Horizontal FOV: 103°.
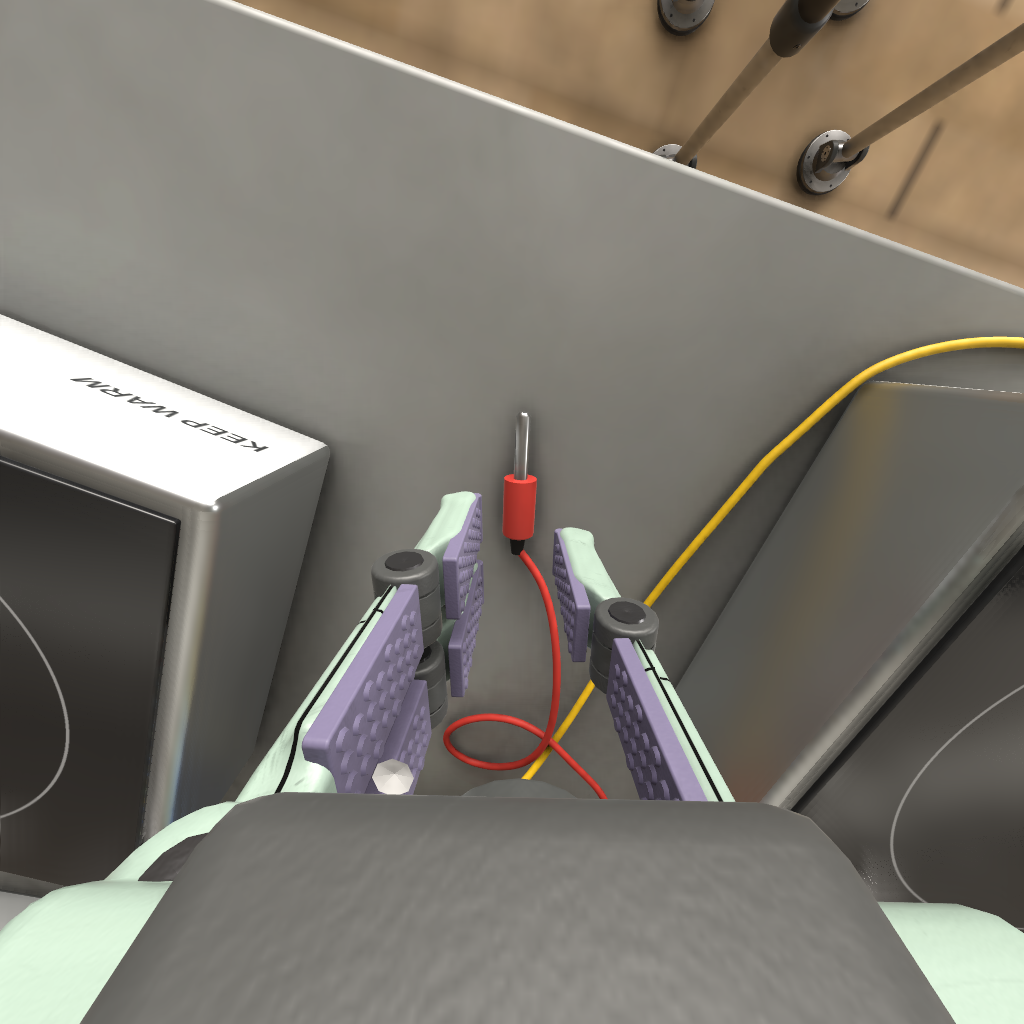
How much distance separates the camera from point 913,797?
148 millimetres

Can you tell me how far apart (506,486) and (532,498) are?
0.013m

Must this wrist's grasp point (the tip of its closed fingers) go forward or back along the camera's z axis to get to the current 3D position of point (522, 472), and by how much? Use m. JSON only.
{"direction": "forward", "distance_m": 0.049}

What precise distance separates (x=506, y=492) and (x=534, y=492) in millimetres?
13

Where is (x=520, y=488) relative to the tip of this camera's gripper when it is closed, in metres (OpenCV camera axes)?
(0.002, -0.031, 0.047)

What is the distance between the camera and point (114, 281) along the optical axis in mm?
164

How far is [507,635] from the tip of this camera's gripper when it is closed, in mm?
107

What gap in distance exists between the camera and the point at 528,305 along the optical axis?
0.540ft

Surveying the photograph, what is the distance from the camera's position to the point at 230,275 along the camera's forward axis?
163mm

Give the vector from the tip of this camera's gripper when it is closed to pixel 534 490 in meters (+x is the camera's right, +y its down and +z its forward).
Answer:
(0.008, -0.030, 0.051)

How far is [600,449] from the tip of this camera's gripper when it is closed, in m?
0.084

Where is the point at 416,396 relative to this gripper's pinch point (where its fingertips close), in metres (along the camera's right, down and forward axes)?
(-0.044, -0.072, 0.048)

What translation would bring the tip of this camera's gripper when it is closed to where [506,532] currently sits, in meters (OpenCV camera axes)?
(-0.004, -0.011, 0.057)

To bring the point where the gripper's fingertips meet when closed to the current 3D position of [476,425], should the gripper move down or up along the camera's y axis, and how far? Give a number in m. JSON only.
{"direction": "up", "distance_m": 0.060}

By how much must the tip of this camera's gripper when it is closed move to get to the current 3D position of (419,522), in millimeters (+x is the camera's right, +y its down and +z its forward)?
(-48, -15, 70)

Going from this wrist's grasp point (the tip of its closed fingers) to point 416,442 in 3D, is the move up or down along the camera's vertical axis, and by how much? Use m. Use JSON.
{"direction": "up", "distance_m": 0.053}

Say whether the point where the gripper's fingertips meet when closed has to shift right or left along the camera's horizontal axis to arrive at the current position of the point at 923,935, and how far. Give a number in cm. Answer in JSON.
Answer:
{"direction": "right", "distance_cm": 3.0}

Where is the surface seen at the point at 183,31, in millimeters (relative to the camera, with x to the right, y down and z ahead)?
(-111, -162, 136)

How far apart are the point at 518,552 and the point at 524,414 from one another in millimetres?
65

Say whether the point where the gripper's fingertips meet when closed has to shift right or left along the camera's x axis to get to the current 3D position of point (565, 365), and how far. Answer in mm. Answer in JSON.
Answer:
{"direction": "right", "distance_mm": 21}
